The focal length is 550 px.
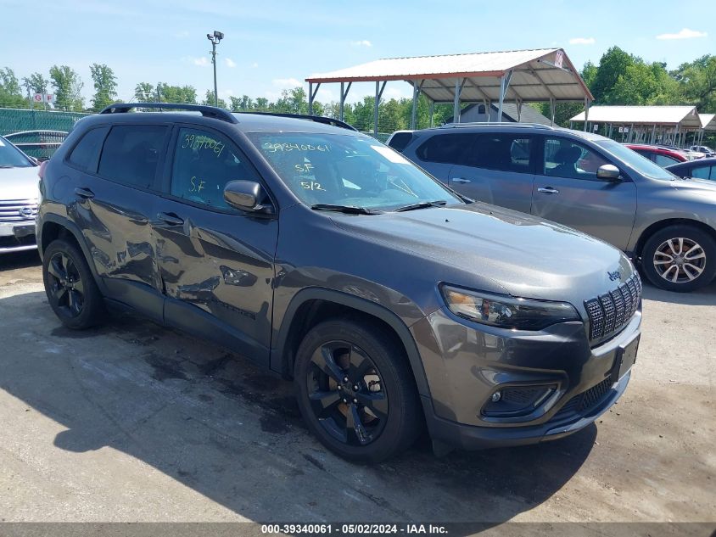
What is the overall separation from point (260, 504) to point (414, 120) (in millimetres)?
22712

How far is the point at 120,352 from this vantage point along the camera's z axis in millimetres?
4287

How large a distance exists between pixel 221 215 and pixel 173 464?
1.42 meters

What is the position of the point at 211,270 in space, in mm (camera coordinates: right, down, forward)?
(-892, 10, 3378)

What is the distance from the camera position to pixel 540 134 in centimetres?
711

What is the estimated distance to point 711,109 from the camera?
246 feet

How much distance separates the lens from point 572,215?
270 inches

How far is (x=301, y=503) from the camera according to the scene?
8.59 feet

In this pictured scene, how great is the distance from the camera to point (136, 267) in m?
3.93

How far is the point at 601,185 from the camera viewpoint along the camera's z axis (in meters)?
6.72

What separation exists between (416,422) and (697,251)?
520cm

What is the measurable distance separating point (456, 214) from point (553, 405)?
1.38 meters

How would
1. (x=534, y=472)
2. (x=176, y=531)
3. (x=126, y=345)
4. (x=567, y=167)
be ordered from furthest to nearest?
(x=567, y=167) > (x=126, y=345) > (x=534, y=472) > (x=176, y=531)

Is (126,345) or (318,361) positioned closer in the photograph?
(318,361)

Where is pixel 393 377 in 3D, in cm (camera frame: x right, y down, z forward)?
(17, 51, 260)

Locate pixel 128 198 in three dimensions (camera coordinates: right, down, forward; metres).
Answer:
(-1.63, -0.50, 3.94)

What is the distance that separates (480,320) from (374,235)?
0.72 m

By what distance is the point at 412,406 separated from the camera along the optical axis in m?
2.62

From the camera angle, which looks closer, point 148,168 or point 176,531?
point 176,531

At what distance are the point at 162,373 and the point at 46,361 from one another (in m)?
0.92

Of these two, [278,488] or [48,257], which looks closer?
[278,488]

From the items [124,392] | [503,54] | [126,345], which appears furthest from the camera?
[503,54]

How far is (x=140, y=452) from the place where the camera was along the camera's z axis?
118 inches
